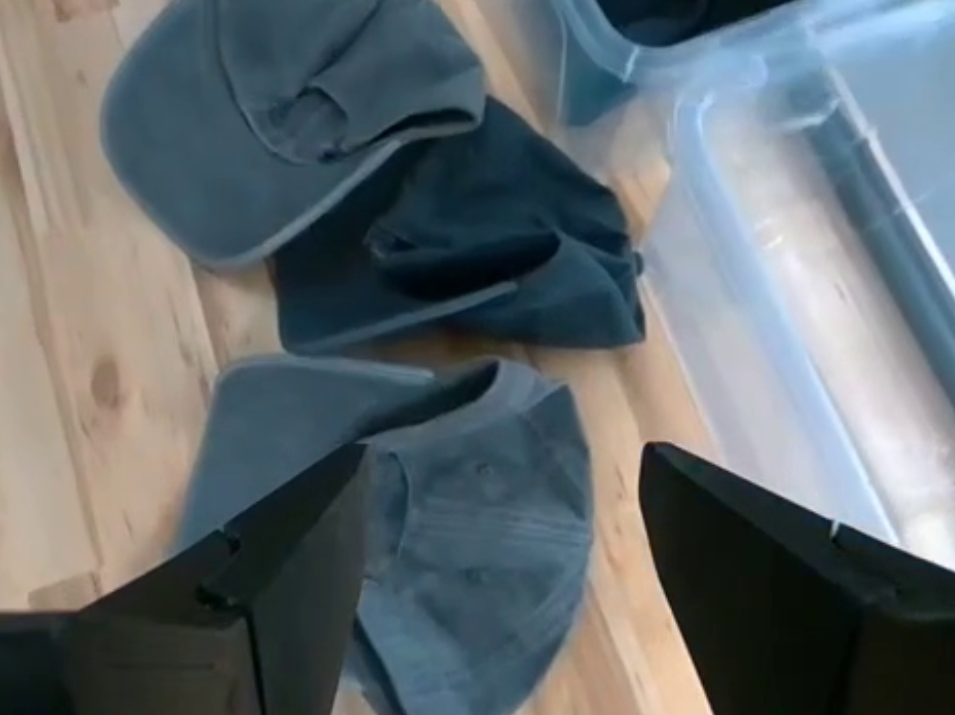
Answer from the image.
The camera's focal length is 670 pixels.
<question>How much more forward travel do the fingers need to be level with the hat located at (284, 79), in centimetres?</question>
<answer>36.5 centimetres</answer>
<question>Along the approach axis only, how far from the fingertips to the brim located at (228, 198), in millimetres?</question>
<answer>320 millimetres</answer>
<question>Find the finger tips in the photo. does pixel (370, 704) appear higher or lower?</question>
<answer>lower</answer>
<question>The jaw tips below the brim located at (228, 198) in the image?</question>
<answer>yes</answer>
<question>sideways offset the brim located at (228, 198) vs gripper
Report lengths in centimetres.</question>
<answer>left: 15.1 centimetres</answer>
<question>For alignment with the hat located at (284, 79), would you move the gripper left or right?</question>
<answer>left</answer>
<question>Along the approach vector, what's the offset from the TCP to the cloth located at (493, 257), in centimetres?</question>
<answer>22.2 centimetres</answer>
